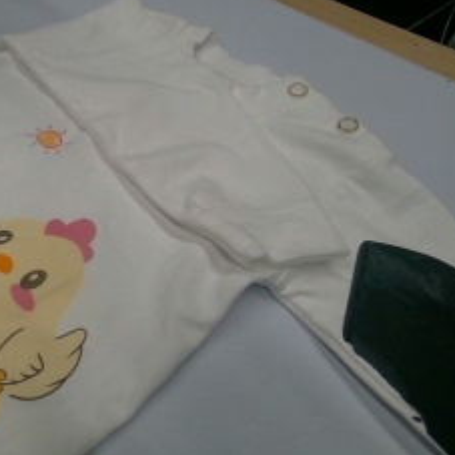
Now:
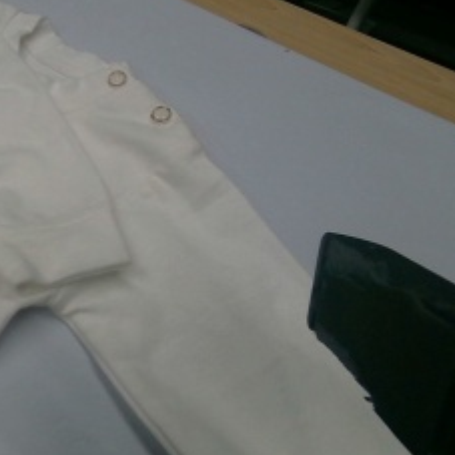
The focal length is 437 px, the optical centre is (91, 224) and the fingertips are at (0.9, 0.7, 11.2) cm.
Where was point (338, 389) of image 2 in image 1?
out of view
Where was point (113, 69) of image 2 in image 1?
[293, 81]
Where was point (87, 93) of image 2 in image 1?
[268, 100]
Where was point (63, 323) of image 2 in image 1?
[280, 304]
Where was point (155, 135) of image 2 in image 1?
[344, 143]
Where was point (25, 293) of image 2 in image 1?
[254, 269]
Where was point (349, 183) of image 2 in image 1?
out of view
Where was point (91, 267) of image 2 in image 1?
[314, 253]
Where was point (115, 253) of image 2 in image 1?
[335, 243]
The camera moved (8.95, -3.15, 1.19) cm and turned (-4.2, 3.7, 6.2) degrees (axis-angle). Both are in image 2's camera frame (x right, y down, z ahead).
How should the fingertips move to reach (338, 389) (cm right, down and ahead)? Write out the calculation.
Same point in image 1: out of view, so can't triangulate
Depth by eye ≈ 17.8 cm
Right of the camera ≈ 10.2 cm
Down from the camera ≈ 6.8 cm
Offset = (right, down, depth) - fingertips = (10.2, 6.8, 17.8) - (0.9, 0.7, 11.2) = (9.3, 6.1, 6.6) cm
Between the fingers? no
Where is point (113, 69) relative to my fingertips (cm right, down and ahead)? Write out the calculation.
Same point in image 1: (293, 81)
Lens distortion: small
With the camera's turn undone = (293, 81) rotated by (4.2, -3.7, -6.2) degrees = (247, 29)
Shift in x = 247 - 113 = 134 px
Pixels from centre = 247 - 91 = 156 px
Depth = (focal length · move right - pixels from centre · move ahead) / shift = (437 · 8.95 - 156 · 1.19) / 134 = (3911.15 - 185.64) / 134 = 3725.51 / 134 = 27.8 cm
Right of the camera = (x - centre x) · depth / focal length = (113 - 91) · 27.8 / 437 = 1.4 cm
Down from the camera = (y - centre y) · depth / focal length = (69 - 224) · 27.8 / 437 = -9.9 cm
Offset = (right, down, depth) - fingertips = (1.4, -9.9, 27.8) - (0.9, 0.7, 11.2) = (0.5, -10.6, 16.6) cm
Between the fingers? no
